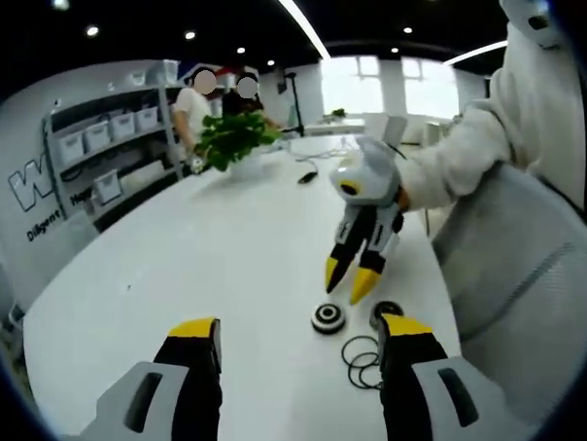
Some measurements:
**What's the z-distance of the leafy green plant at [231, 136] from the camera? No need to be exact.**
Around 72 cm.

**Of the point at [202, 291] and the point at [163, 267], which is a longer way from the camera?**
The point at [163, 267].

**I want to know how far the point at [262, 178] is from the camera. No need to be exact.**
Around 83 cm.

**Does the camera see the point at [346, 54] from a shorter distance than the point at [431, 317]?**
No.

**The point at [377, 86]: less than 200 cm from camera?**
No.

